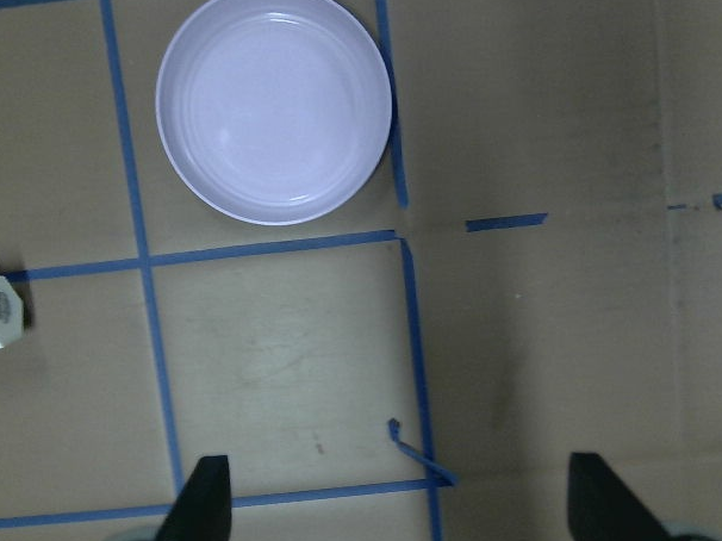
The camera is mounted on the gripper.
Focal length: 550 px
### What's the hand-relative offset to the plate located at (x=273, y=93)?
It needs 8.8cm left, 17.0cm up and 34.0cm forward.

